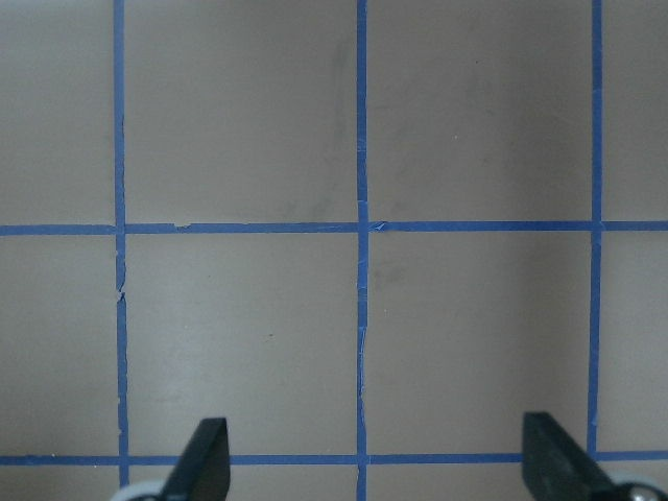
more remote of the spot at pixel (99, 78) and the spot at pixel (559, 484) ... the spot at pixel (99, 78)
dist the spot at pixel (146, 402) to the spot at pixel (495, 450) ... 36.1 cm
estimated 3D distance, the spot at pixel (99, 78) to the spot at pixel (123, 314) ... 23.8 cm
